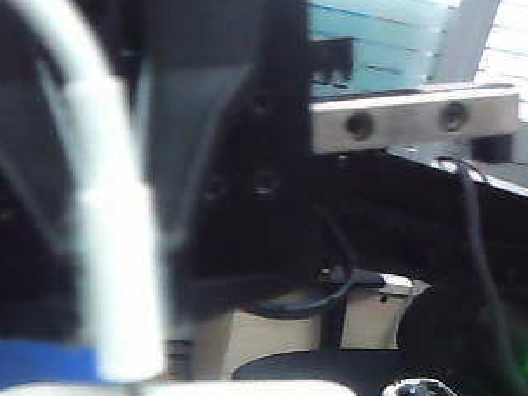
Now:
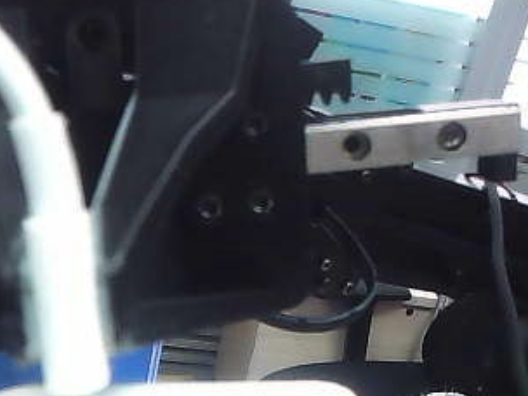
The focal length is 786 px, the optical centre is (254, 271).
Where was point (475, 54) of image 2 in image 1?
[446, 42]
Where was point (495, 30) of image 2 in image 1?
[467, 17]
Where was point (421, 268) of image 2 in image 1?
[394, 253]
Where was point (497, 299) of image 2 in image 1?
[471, 286]
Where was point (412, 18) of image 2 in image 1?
[384, 5]
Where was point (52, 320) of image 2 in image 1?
moved
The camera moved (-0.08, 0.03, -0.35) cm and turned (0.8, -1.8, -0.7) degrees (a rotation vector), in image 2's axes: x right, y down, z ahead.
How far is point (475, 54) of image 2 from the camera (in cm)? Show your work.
Match in image 1: (446, 42)
Lens distortion: small
Corrected for the turn = (446, 42) rotated by (-0.8, 1.8, 0.7) degrees = (474, 55)
Parallax in x = 474 - 475 = -1 px, too small to triangulate
Depth ≈ 188.7 cm
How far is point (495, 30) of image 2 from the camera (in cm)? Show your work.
Match in image 1: (467, 17)
Lens distortion: small
Corrected for the turn = (467, 17) rotated by (-0.8, 1.8, 0.7) degrees = (496, 30)
Parallax in x = 496 - 495 = 1 px, too small to triangulate
Depth ≈ 186.7 cm
